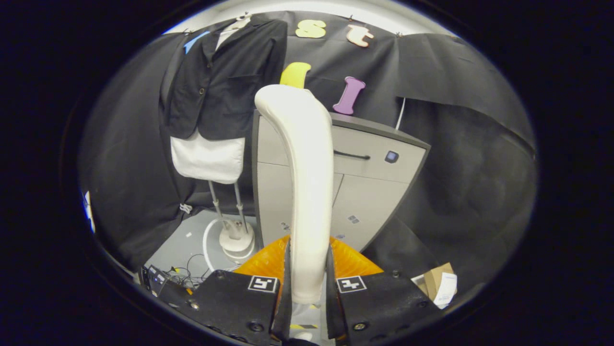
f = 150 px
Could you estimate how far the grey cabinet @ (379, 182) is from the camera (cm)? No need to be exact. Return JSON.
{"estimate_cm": 48}
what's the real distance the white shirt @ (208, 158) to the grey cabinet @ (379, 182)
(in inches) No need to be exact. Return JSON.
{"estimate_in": 23}
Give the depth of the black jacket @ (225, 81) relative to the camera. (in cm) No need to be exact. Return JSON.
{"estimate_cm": 35}
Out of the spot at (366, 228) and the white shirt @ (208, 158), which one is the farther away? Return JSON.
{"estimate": "spot at (366, 228)"}
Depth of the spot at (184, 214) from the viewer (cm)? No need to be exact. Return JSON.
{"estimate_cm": 116}
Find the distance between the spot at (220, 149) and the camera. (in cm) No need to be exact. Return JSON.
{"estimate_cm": 45}
